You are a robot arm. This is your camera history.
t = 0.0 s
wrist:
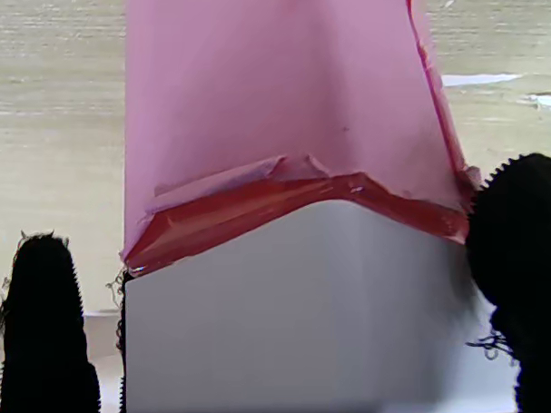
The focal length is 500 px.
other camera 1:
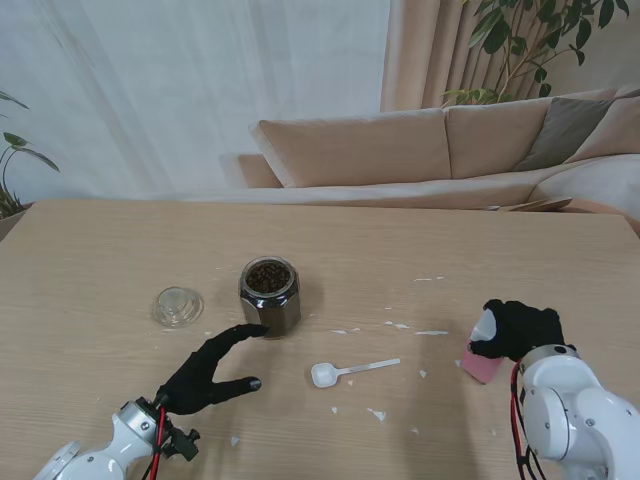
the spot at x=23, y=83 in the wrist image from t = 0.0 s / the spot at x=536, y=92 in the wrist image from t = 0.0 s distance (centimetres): 21.9
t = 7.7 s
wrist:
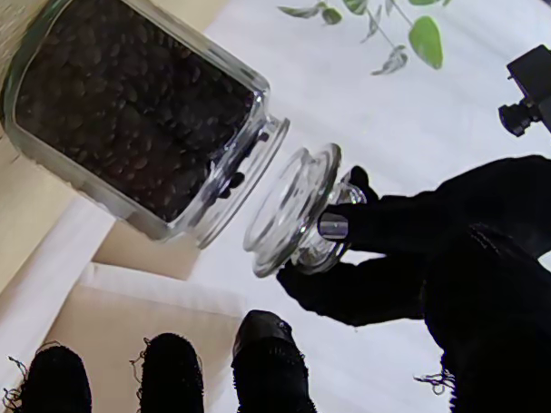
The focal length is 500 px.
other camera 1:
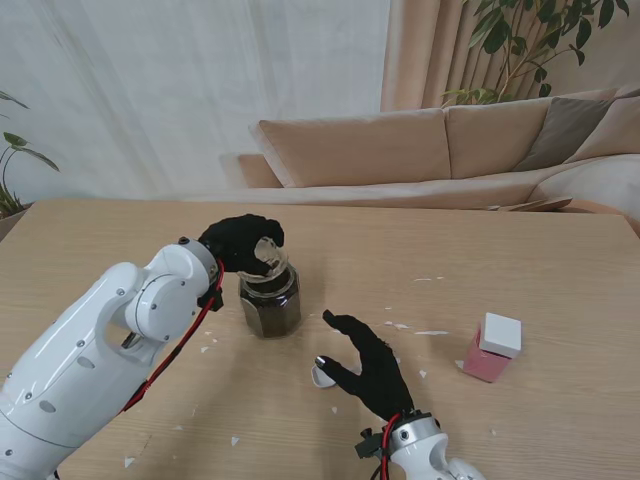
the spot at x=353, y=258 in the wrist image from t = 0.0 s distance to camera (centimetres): 7.2
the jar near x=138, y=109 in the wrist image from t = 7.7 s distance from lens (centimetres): 24.6
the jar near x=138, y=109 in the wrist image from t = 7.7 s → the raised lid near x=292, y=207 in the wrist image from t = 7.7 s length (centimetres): 10.8
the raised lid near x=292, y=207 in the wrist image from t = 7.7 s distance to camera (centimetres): 30.0
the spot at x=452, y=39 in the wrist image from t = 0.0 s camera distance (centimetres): 20.4
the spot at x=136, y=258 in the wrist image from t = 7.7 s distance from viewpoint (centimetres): 60.6
